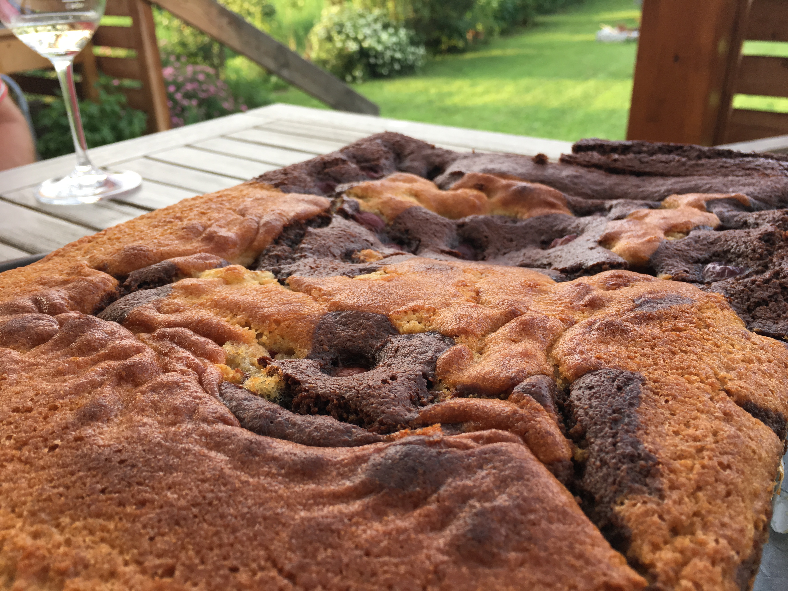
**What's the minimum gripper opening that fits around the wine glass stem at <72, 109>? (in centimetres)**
Maybe 0.9 cm.

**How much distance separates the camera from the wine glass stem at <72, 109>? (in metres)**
I'd estimate 0.637 m.

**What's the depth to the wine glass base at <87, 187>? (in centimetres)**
The depth is 65.8 cm.

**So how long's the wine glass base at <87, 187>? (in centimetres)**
I'd put the wine glass base at <87, 187> at 7.3 cm.

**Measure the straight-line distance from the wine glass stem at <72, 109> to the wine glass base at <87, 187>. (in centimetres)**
Somewhere around 5.3 cm.

